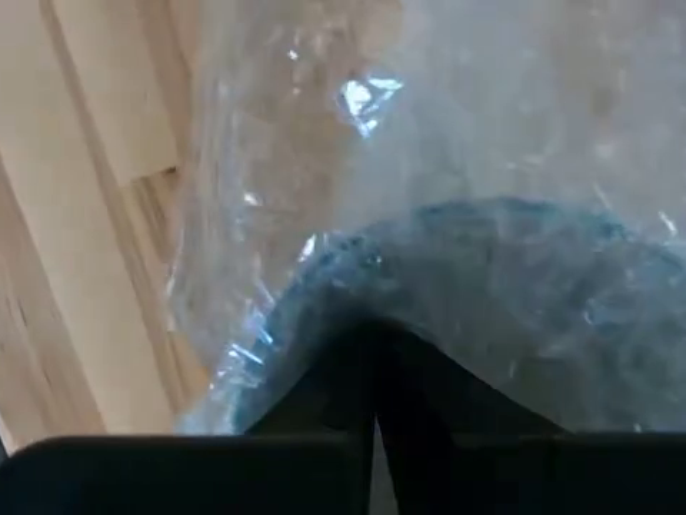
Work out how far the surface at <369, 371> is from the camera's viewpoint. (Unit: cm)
about 7.7 cm
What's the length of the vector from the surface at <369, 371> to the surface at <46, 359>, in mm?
about 166 mm
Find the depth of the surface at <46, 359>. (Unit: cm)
about 18.4 cm
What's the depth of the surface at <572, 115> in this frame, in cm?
about 13.8 cm
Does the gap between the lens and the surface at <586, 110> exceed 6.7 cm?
yes
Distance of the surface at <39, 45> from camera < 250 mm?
yes
